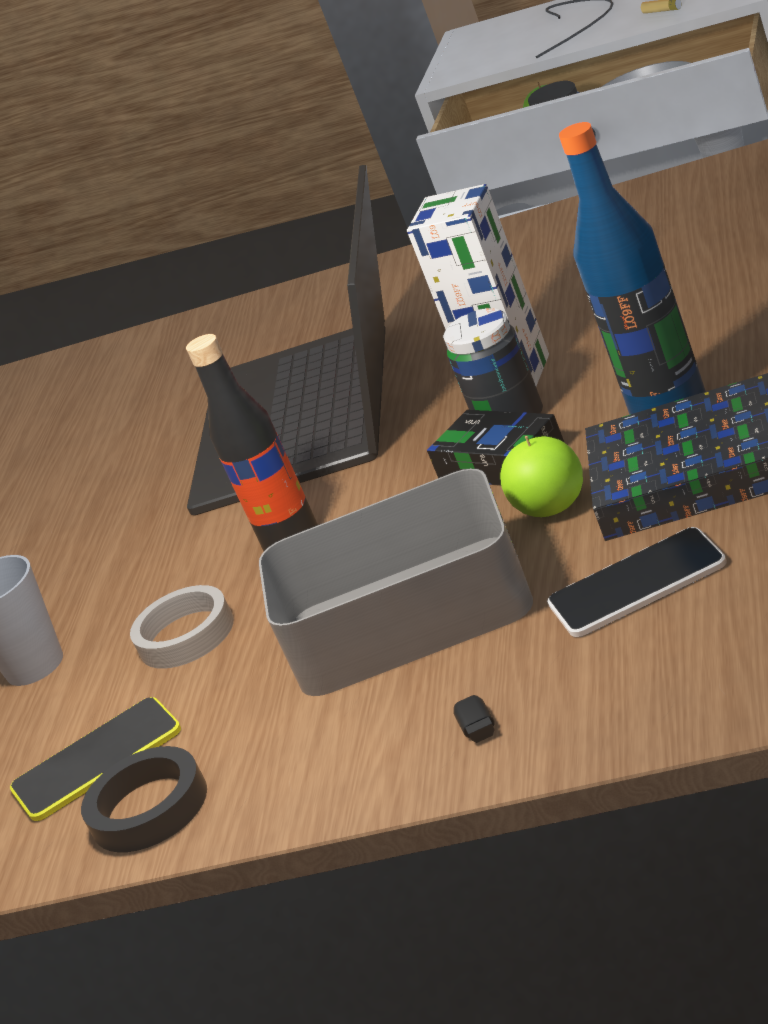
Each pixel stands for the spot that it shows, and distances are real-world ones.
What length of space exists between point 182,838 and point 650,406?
61.2 cm

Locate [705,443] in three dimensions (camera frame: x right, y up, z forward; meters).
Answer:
(0.287, 0.061, 1.874)

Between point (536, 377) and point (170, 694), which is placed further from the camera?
point (536, 377)

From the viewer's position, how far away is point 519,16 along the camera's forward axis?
355.9 cm

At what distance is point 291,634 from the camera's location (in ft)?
5.88

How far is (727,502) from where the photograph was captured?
184.1 cm

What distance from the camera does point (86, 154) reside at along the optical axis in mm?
5113

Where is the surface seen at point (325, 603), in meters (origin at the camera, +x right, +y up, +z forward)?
(-0.054, -0.085, 1.943)

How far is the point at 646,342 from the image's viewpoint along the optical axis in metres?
1.94

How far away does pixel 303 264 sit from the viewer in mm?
4838

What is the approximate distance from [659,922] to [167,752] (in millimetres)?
1031

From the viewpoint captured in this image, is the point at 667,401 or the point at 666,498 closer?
the point at 666,498

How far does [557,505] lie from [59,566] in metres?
0.58

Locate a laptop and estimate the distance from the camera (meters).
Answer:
(317,384), 2.318 meters

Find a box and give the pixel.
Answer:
[487, 440]

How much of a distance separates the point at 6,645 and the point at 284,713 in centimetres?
32.4

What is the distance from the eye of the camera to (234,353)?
8.212 ft

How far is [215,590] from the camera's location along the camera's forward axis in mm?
1993

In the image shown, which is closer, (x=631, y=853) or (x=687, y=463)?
(x=687, y=463)
